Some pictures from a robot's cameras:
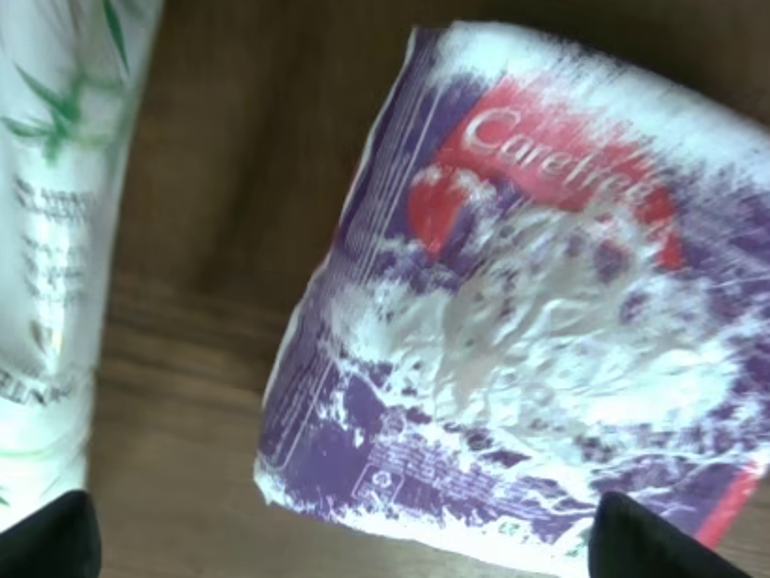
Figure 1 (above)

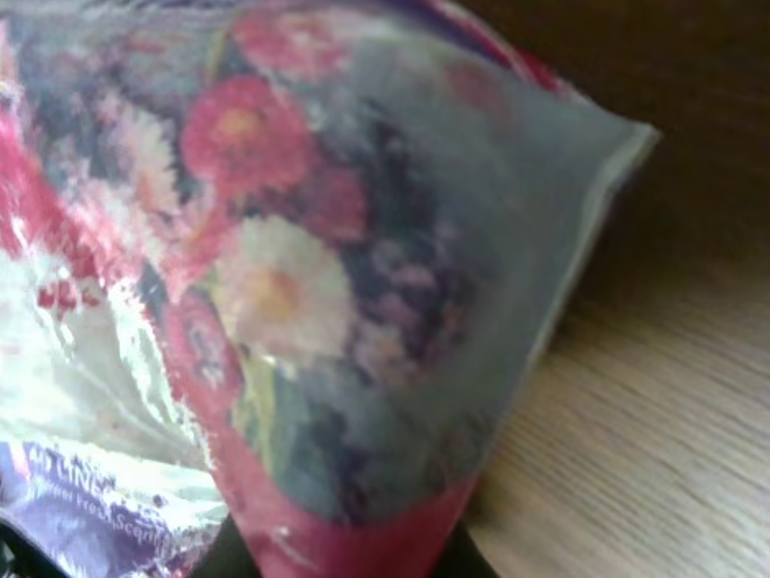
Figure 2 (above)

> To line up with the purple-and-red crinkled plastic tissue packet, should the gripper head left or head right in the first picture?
right
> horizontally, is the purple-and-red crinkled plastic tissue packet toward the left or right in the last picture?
left
